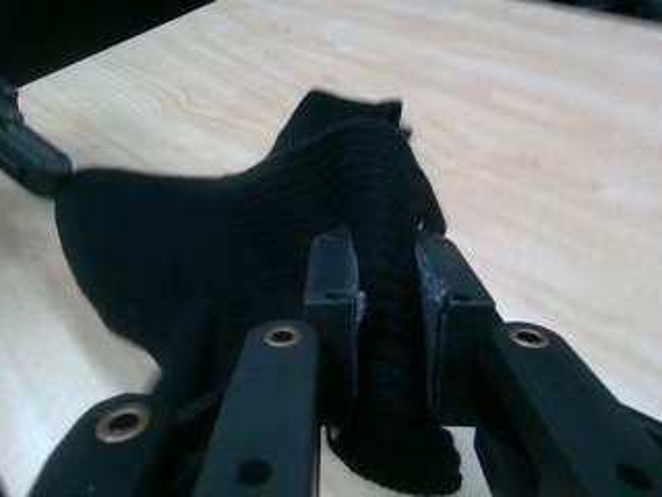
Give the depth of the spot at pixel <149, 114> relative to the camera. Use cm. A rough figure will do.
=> 41 cm from the camera.
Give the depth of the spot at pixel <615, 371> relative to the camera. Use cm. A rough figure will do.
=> 21 cm from the camera.
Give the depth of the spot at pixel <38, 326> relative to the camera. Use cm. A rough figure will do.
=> 26 cm from the camera.
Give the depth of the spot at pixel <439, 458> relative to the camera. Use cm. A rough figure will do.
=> 9 cm from the camera.
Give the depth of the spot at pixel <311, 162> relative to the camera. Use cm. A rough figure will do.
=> 12 cm from the camera.
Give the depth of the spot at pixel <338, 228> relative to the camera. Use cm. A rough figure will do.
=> 11 cm from the camera.
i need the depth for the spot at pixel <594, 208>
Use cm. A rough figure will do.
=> Around 28 cm.
